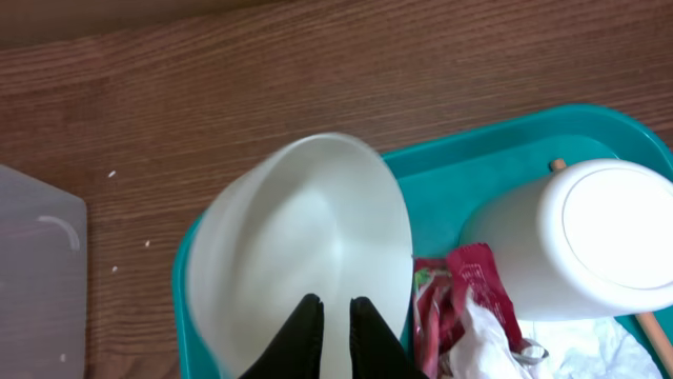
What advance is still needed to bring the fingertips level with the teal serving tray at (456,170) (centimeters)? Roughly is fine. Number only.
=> 13
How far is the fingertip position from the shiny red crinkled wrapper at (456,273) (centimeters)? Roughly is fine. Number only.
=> 9
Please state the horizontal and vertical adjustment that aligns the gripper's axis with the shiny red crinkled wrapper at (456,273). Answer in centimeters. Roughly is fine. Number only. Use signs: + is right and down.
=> [6, 4]
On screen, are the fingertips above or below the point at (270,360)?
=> Above.
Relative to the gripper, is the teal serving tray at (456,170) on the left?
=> No.
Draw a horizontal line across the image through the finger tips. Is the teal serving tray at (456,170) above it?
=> Yes.
